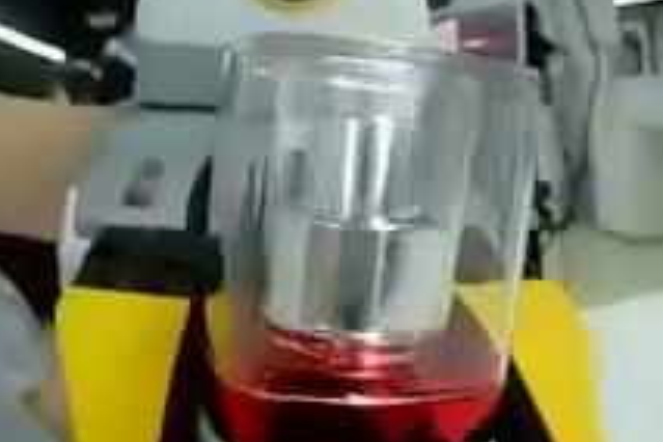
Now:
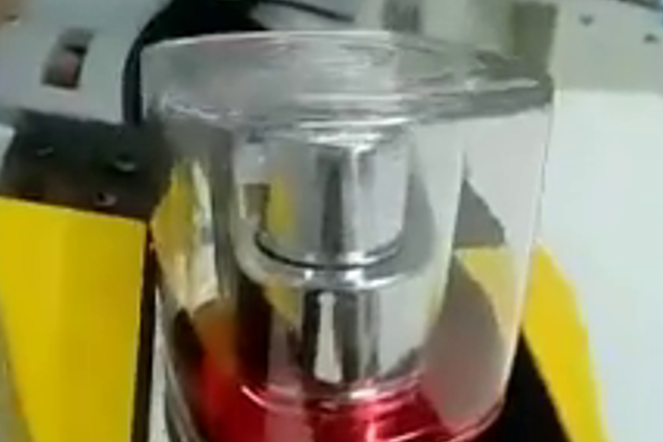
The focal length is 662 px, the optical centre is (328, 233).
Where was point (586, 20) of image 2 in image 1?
out of view
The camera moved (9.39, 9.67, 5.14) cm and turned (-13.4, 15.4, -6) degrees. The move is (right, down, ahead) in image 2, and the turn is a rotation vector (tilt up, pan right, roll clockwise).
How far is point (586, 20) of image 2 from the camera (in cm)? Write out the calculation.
Match in image 1: out of view, so can't triangulate
Depth ~ 267.7 cm
